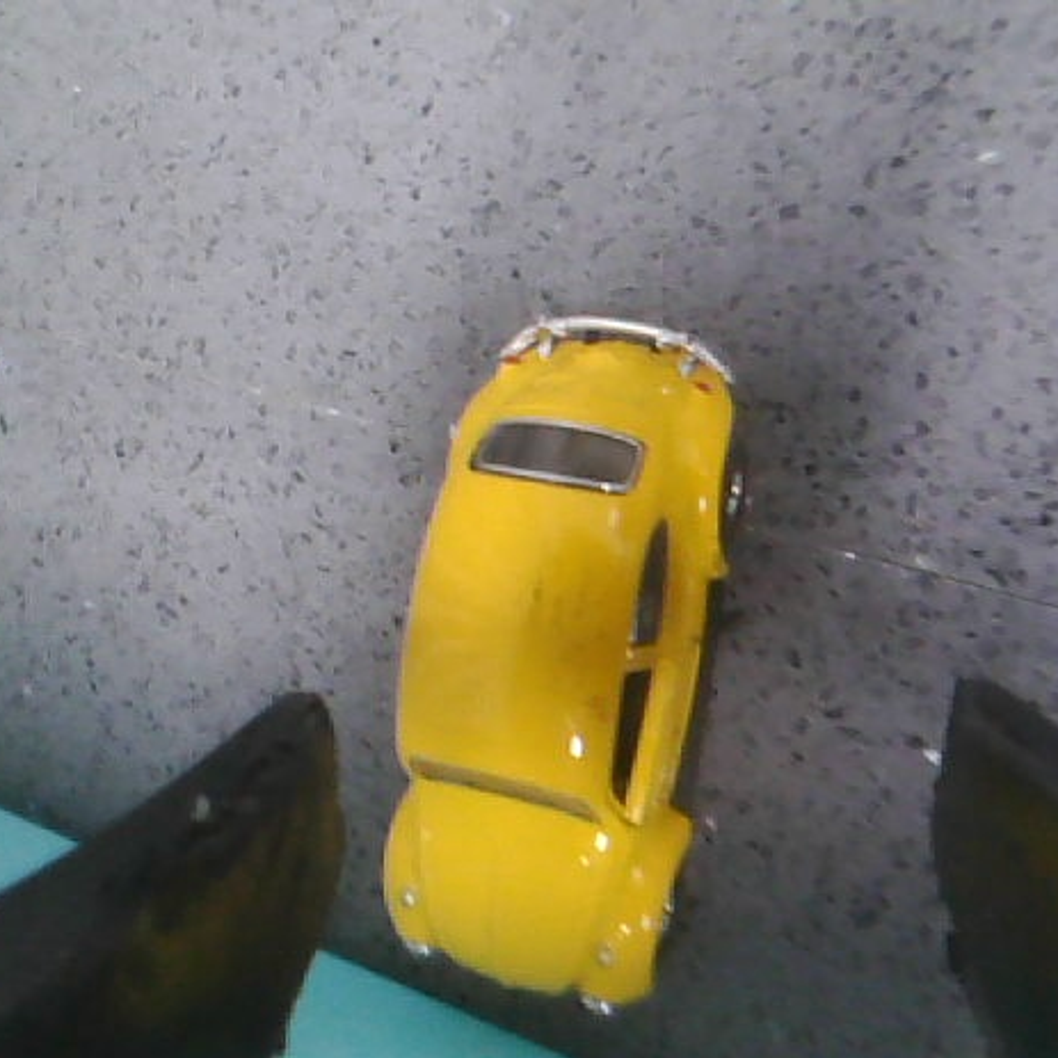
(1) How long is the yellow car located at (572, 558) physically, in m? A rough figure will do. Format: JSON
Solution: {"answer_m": 0.11}
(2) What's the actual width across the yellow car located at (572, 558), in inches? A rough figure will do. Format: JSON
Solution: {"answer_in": 2}
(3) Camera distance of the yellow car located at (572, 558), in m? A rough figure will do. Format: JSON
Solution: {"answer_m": 0.16}
